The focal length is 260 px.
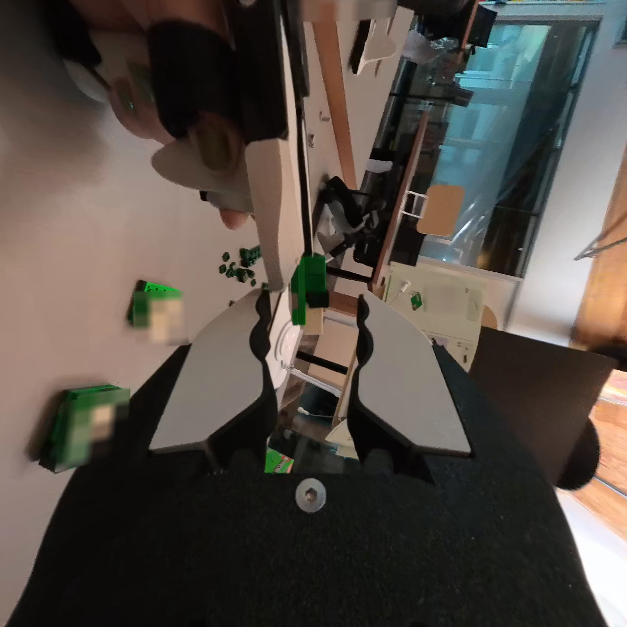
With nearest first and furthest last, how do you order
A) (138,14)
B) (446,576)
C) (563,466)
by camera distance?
1. (446,576)
2. (138,14)
3. (563,466)

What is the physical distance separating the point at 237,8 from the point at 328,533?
132 millimetres

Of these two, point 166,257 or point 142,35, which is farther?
point 166,257

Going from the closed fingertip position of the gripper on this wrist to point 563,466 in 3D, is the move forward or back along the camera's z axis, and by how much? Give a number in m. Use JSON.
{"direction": "forward", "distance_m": 0.374}

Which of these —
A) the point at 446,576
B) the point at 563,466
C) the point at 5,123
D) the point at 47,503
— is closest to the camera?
the point at 446,576

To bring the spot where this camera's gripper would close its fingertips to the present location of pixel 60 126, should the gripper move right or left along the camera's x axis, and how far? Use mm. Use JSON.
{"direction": "left", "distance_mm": 129}

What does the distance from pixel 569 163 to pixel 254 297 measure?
16.870 ft

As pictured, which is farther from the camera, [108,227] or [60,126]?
[108,227]

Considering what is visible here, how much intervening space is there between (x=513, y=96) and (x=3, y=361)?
18.800 feet

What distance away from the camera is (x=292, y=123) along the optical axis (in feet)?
0.32

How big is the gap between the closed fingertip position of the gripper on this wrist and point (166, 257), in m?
0.15

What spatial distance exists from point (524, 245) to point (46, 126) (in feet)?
15.32

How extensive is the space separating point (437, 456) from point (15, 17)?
0.23 m

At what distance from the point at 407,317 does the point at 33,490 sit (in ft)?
1.49

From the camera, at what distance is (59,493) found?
0.620 ft

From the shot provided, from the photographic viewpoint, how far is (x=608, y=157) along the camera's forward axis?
10.946ft

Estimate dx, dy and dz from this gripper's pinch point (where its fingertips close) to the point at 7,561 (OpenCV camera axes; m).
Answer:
(-0.196, 0.169, 0.025)

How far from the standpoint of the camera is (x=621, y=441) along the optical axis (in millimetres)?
2682

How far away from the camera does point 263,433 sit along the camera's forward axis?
7.3 centimetres

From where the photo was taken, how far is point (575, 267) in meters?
3.32

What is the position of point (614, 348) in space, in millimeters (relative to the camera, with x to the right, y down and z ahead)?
(3455, 407, 3020)

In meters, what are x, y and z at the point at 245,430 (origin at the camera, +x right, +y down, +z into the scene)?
(-0.017, 0.030, 0.067)

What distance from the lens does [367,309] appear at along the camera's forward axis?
11.1cm

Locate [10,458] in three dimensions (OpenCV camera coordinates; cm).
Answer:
(-17.7, 8.5, 15.4)

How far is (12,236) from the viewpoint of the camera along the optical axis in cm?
12.9

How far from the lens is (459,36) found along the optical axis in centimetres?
247.7
